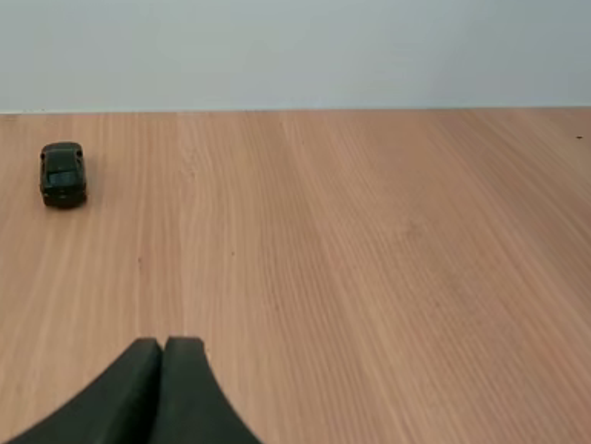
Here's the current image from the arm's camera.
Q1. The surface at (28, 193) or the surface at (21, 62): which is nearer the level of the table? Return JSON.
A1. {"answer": "surface at (28, 193)"}

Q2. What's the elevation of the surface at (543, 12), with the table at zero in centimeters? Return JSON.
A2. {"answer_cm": 8.3}

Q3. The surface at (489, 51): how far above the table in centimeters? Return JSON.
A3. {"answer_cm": 5.1}

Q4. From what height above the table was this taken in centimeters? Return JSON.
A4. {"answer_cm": 22.1}

